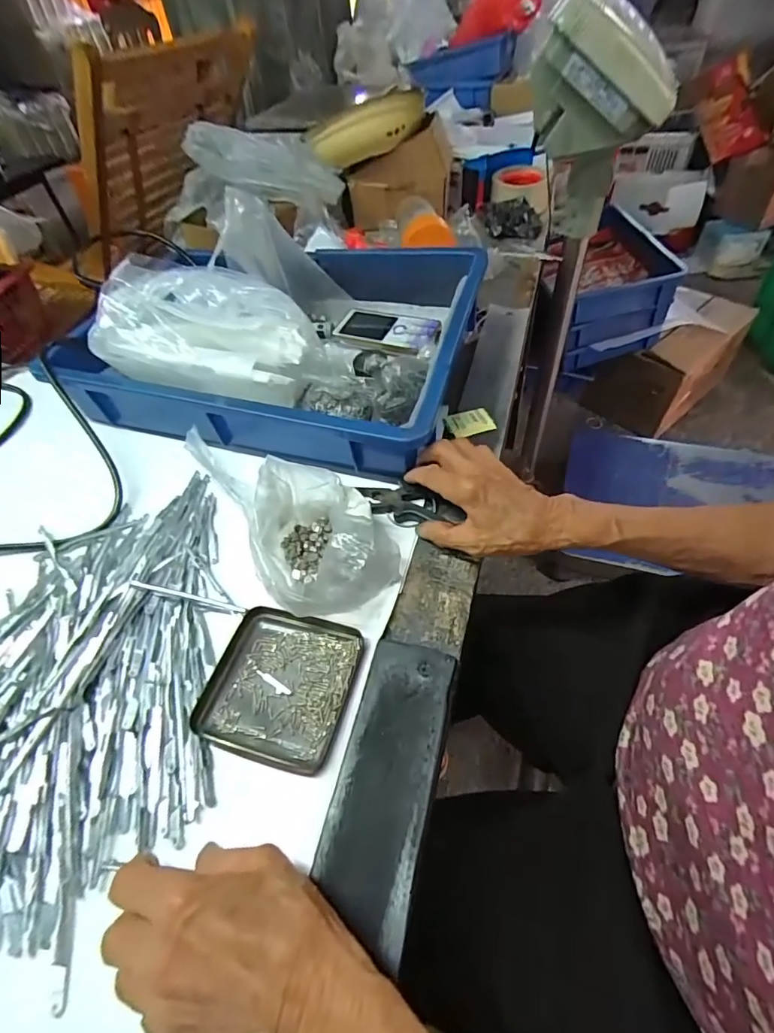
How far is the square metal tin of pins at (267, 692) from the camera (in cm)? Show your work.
Endpoints: (314, 618), (264, 765)
Physical size ≈ 10.9 cm
Size in the image = √((314 − 264)² + (765 − 618)²) = 155 px
Focal length ≈ 470 px
Depth = focal length × physical size ÷ size in the image = 470 × 10.9 ÷ 155 = 33.1 cm
